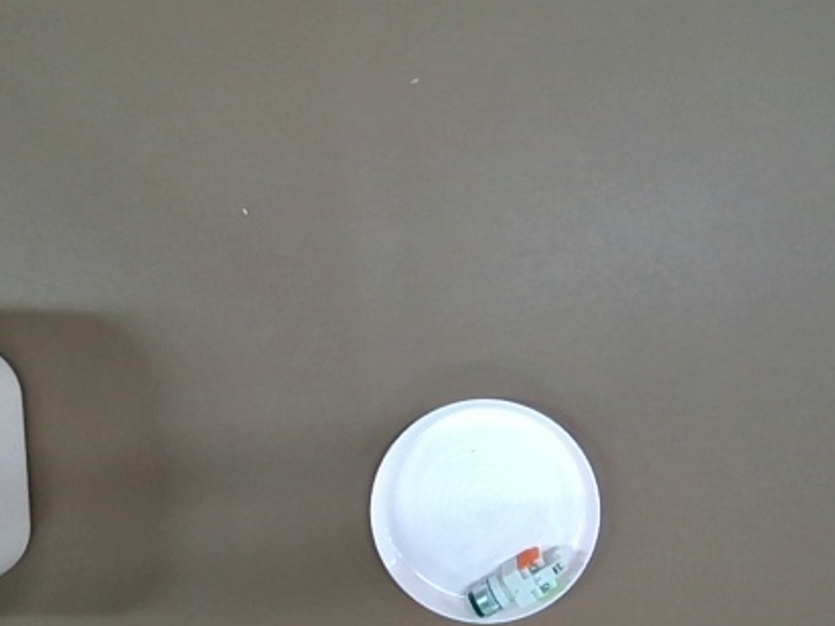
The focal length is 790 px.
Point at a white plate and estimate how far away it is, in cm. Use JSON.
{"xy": [483, 483], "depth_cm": 64.1}
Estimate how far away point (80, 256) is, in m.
0.63
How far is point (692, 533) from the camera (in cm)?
64.5
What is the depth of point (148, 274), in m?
0.63
